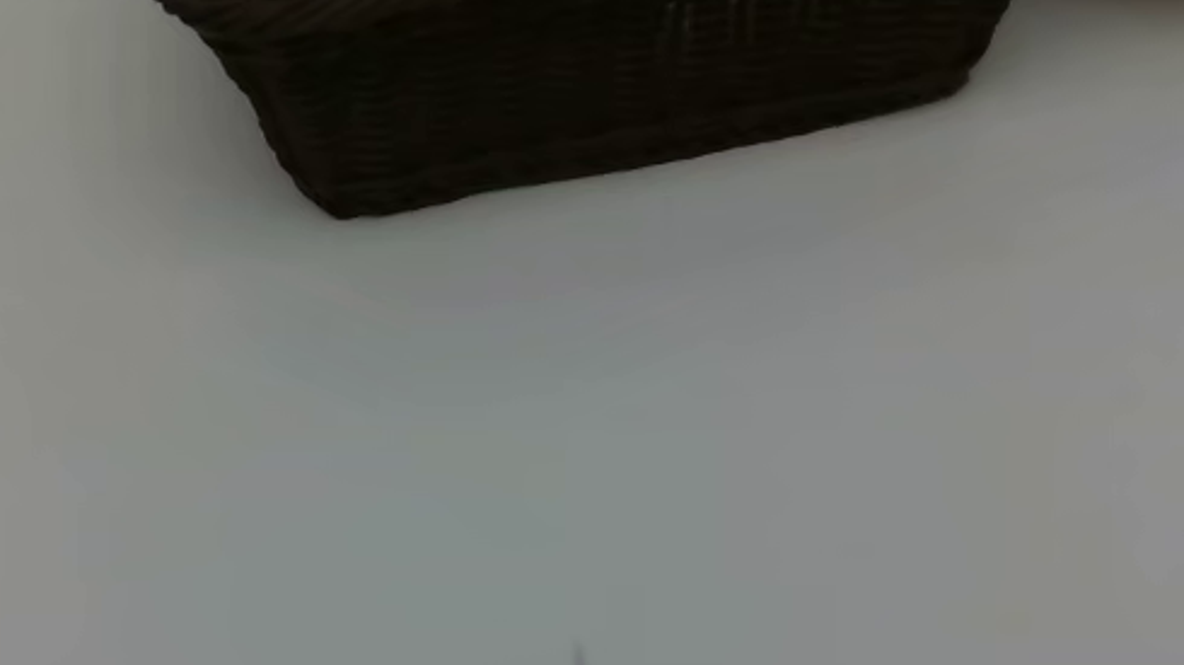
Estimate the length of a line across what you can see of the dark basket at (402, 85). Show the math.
Real size ≈ 23.7 cm
Edge pixels: (247, 91), (950, 91)
Size in pixels = 950 - 247 = 703 px
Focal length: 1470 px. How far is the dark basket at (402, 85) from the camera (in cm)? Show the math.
Distance = focal length · real size / size in pixels = 1470 · 23.7 / 703 = 49.6 cm
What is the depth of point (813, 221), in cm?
48.5
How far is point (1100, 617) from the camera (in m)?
0.390
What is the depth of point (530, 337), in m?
0.469
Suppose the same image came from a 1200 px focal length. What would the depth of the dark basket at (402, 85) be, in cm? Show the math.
Distance = focal length · real size / size in pixels = 1200 · 23.7 / 703 = 40.5 cm
